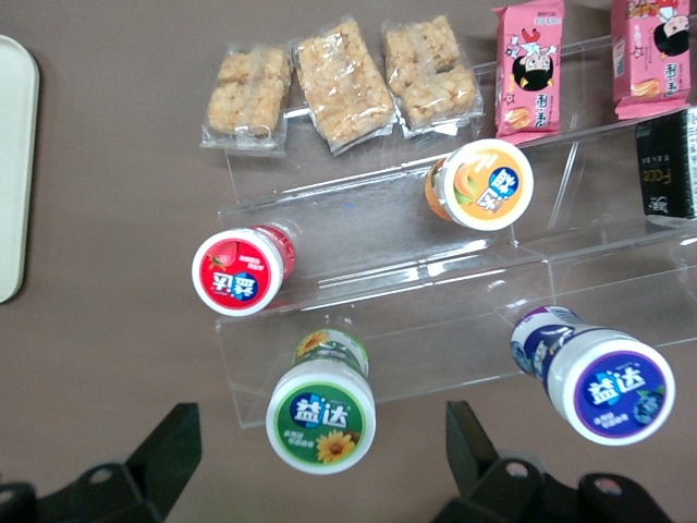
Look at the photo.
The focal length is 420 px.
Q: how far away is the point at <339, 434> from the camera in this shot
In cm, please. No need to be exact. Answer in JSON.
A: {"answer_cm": 21}
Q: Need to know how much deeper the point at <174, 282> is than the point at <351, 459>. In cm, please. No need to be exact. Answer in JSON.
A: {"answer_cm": 23}
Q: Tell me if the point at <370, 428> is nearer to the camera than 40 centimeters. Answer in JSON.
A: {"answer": true}
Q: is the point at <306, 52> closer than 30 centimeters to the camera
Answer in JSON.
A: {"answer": false}
